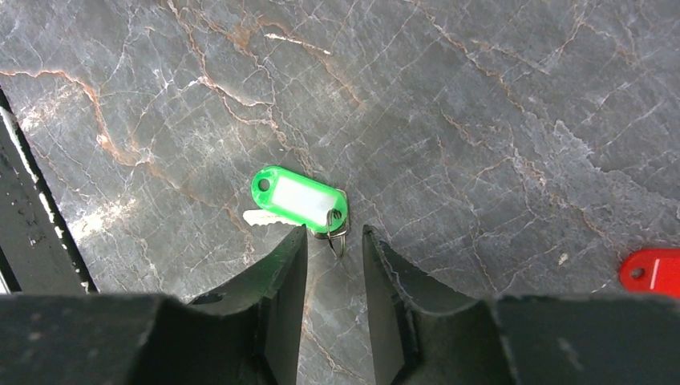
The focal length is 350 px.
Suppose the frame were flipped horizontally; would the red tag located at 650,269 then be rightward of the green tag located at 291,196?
no
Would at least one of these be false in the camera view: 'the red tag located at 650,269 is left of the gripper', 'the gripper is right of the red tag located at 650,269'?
yes
